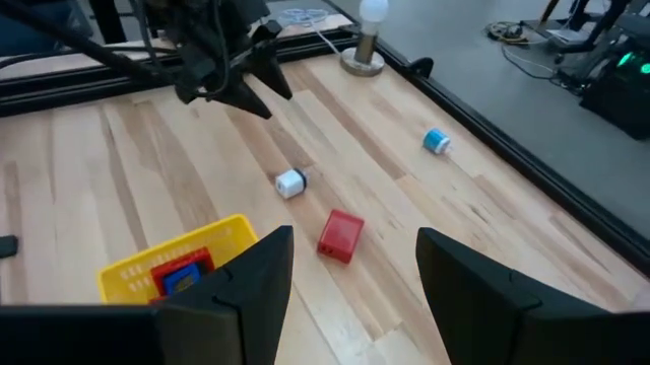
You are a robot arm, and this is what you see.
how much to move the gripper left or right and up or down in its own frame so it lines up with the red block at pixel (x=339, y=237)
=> 0.6 cm right / 15.0 cm down.
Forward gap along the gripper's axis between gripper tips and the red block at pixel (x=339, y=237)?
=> 26.6 cm.
